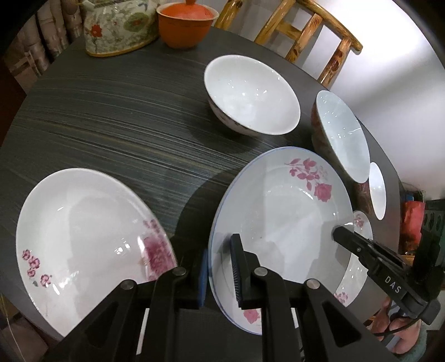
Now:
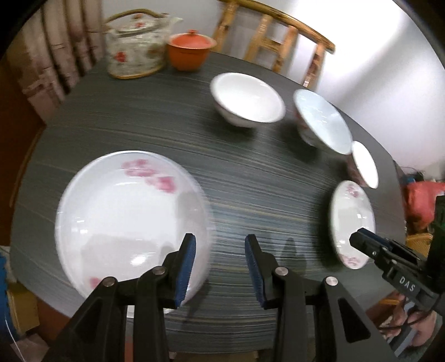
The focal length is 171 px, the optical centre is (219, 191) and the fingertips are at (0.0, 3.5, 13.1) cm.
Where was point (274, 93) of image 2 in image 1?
[289, 90]
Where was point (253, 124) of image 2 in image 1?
[253, 133]
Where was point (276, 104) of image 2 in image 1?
[289, 107]
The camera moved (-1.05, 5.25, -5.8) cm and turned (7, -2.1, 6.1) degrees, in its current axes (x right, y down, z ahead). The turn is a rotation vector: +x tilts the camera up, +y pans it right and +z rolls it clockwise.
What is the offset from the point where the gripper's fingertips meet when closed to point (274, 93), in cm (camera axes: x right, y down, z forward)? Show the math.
Match in image 1: (289, 90)
Lens distortion: too large to triangulate
Depth by eye ≈ 23.8 cm
Right of the camera ≈ 9.2 cm
Down from the camera ≈ -16.2 cm
From the fingertips = (right, down, depth) − fingertips = (9.2, -16.2, 23.8) − (0.0, 3.5, 13.1) = (9.2, -19.7, 10.7) cm
Between the fingers? no
